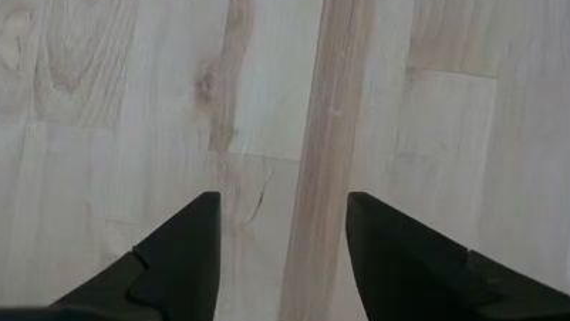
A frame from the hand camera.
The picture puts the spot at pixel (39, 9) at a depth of 220 mm.
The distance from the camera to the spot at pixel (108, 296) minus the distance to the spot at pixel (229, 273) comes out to -172 mm.
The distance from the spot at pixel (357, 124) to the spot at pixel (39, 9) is 172 mm.
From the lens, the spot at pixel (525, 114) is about 243 mm away.
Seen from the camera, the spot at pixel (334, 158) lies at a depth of 235 mm.
